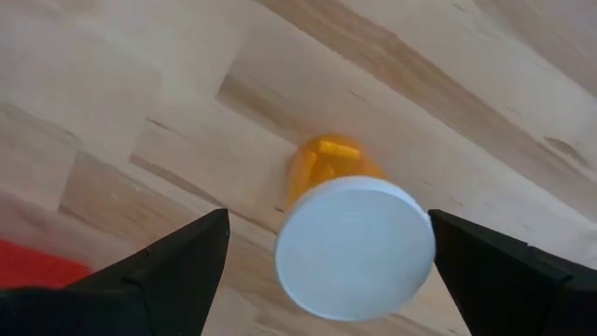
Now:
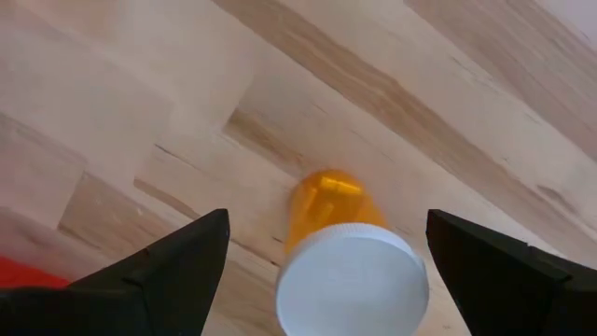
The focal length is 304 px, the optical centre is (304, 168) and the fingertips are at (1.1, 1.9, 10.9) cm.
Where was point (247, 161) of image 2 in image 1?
[243, 129]
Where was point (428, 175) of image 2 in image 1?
[430, 132]
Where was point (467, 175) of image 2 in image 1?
[471, 130]
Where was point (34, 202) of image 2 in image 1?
[31, 185]
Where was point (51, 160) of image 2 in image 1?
[45, 141]
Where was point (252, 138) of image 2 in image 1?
[247, 105]
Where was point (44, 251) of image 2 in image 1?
[45, 233]
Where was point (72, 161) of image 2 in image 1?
[65, 140]
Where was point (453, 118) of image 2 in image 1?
[455, 69]
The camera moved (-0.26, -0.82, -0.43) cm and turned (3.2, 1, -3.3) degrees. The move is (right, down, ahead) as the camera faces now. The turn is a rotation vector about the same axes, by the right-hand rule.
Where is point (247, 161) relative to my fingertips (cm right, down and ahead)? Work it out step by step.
In image 1: (243, 129)
Lens distortion: small
Corrected for the turn = (243, 129) rotated by (-3.2, -1, 3.3) degrees = (240, 142)
Shift in y = 142 - 161 = -19 px
Pixels from centre = 142 - 168 = -26 px
Depth = (focal length * move down - pixels from centre * move ahead) / shift = (304 * (-0.82) - (-26) * (-0.43)) / (-19) = (-249.28 - 11.18) / (-19) = -260.46 / (-19) = 13.7 cm
Right of the camera = (x - centre x) * depth / focal length = (247 - 304) * 13.7 / 304 = -2.6 cm
Down from the camera = (y - centre y) * depth / focal length = (161 - 168) * 13.7 / 304 = -0.3 cm
From the fingertips = (right, down, depth) - fingertips = (-2.6, -0.3, 13.7) - (1.1, 1.9, 10.9) = (-3.7, -2.2, 2.8) cm
Between the fingers? no
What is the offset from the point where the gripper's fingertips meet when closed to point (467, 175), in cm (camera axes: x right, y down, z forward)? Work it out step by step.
In image 1: (471, 130)
Lens distortion: small
Corrected for the turn = (471, 130) rotated by (-3.2, -1, 3.3) degrees = (465, 157)
Shift in y = 157 - 175 = -18 px
Pixels from centre = 157 - 168 = -11 px
Depth = (focal length * move down - pixels from centre * move ahead) / shift = (304 * (-0.82) - (-11) * (-0.43)) / (-18) = (-249.28 - 4.73) / (-18) = -254.01 / (-18) = 14.1 cm
Right of the camera = (x - centre x) * depth / focal length = (467 - 304) * 14.1 / 304 = 7.6 cm
Down from the camera = (y - centre y) * depth / focal length = (175 - 168) * 14.1 / 304 = 0.3 cm
From the fingertips = (right, down, depth) - fingertips = (7.6, 0.3, 14.1) - (1.1, 1.9, 10.9) = (6.5, -1.6, 3.2) cm
Between the fingers? no
